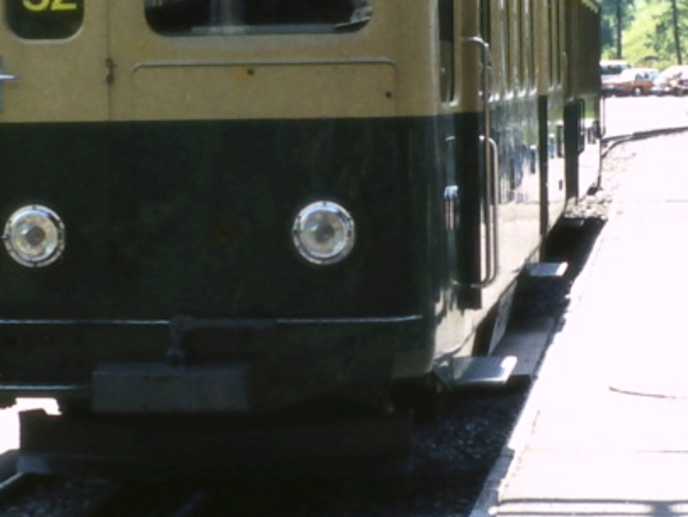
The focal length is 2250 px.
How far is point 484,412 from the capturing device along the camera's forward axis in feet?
39.6

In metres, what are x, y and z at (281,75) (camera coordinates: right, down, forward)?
(-0.24, -0.70, 8.58)

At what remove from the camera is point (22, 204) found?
876 cm

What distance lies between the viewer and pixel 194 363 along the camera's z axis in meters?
8.64

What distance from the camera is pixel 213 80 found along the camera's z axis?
28.2ft

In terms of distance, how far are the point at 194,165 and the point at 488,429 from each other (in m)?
3.45

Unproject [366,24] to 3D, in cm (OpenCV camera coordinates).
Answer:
(8, -90, 862)

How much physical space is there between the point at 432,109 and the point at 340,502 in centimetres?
195

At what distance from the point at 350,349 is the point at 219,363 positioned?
19.9 inches

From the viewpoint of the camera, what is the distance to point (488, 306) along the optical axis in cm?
1069

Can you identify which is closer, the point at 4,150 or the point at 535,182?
the point at 4,150

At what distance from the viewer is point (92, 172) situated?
8694 millimetres

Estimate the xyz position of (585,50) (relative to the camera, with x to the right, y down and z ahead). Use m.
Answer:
(2.33, -2.01, 21.85)

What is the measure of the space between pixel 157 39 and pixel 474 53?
1.48m

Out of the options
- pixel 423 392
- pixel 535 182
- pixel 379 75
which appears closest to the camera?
pixel 379 75

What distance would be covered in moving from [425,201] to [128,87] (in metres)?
1.23

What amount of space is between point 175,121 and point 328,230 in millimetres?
723

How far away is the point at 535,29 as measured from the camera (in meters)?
13.5

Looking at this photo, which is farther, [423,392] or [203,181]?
[423,392]

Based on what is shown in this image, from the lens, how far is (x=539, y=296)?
57.8 ft

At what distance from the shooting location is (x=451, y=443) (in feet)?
36.5

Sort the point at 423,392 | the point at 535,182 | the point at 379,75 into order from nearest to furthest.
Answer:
the point at 379,75, the point at 423,392, the point at 535,182

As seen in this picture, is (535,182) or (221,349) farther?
(535,182)
